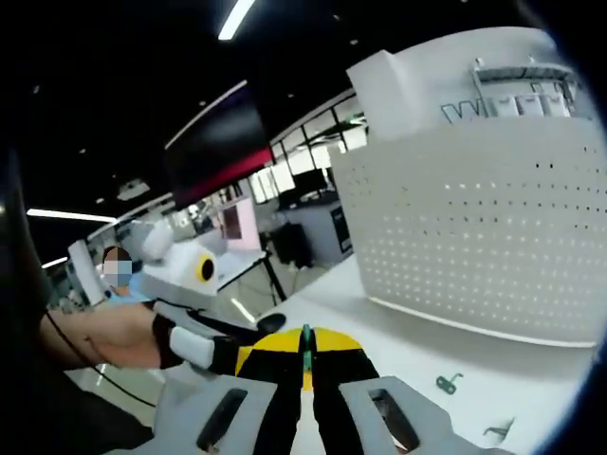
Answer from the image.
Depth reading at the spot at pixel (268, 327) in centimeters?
48.9 centimeters
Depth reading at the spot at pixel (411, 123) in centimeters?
199.3 centimeters
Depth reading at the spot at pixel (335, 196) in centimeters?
281.4 centimeters
